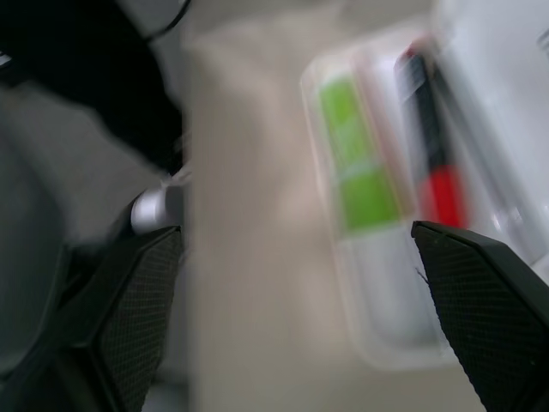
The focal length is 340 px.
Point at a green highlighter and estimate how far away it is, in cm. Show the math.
Position in the image: (369, 203)
Edge pixels: (333, 157), (377, 146)
Apparent span = sqrt((377 - 333)^2 + (157 - 146)^2) = 45 px
Real span ≈ 2.6 cm
Distance from the camera = focal length * real span / apparent span = 340 * 2.6 / 45 = 19.6 cm
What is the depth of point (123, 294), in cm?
6.2
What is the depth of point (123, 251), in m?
0.074
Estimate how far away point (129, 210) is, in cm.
41.1
